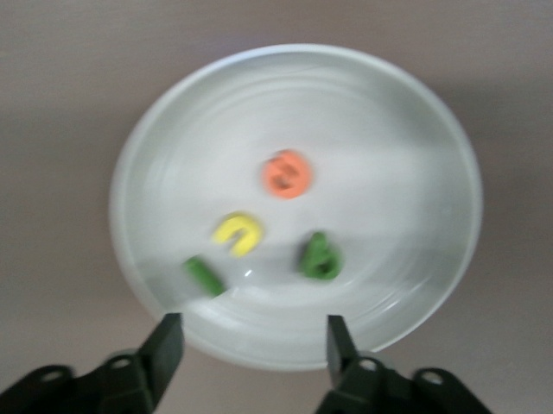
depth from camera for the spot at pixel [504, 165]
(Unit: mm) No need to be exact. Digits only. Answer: 193
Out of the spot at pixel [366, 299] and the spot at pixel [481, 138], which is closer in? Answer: spot at pixel [481, 138]
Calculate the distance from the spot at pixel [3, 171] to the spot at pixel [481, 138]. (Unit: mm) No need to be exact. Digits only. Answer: 282
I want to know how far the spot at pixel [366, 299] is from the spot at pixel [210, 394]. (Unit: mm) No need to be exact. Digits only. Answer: 159
